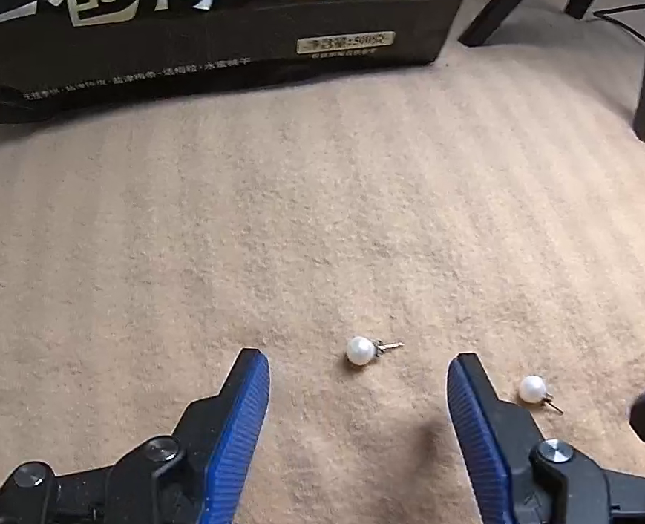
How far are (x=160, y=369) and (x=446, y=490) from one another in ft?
0.307

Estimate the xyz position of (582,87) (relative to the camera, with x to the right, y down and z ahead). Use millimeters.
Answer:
(151, -102, 223)

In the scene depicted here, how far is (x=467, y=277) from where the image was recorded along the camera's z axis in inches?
6.12

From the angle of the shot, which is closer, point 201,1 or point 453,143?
point 201,1

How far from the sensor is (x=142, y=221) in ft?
0.522

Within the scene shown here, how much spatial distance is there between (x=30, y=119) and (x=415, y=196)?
183mm

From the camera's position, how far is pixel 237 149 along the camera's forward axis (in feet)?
0.586

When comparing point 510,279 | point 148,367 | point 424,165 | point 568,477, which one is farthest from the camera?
point 424,165

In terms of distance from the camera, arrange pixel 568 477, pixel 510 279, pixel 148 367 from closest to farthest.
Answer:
1. pixel 568 477
2. pixel 148 367
3. pixel 510 279

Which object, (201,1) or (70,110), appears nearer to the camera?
(201,1)

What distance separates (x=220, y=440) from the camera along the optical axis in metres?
0.083

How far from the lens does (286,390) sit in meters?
0.133

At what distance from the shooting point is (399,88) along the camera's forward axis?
8.06 inches

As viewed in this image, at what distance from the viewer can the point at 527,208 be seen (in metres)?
0.173

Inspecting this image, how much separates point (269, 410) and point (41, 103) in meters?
0.171

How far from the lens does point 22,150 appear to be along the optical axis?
17.4 centimetres

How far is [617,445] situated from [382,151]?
14.5 centimetres

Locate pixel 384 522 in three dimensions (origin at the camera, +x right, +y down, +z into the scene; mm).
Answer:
(16, 74, 114)

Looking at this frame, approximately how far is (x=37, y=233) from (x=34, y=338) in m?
0.044

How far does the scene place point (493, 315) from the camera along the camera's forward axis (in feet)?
0.487

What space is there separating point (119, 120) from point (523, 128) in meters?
0.189

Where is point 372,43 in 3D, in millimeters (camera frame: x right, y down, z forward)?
(22, -102, 196)

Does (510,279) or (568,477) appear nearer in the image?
(568,477)
